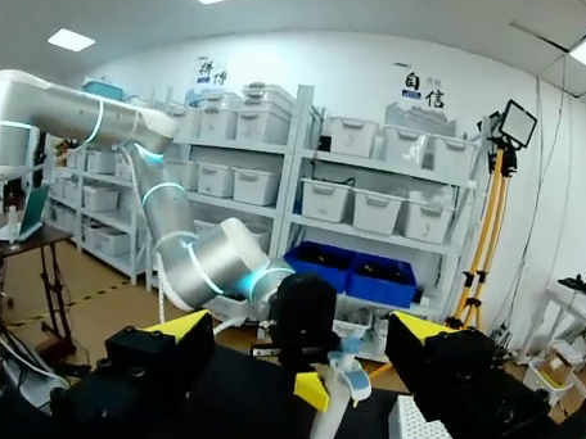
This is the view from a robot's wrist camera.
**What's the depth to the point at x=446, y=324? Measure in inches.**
The point at x=446, y=324 has a depth from the camera of 52.9 inches.

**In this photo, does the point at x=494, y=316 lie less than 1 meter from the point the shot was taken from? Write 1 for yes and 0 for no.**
0

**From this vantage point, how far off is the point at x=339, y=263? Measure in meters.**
From the viewpoint of this photo, the point at x=339, y=263 is 1.980 meters away.

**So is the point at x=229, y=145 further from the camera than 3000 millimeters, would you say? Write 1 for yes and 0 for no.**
0

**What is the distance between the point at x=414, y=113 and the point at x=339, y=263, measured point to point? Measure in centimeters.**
distance from the point at x=414, y=113 to the point at x=339, y=263 is roughly 133.0 centimeters

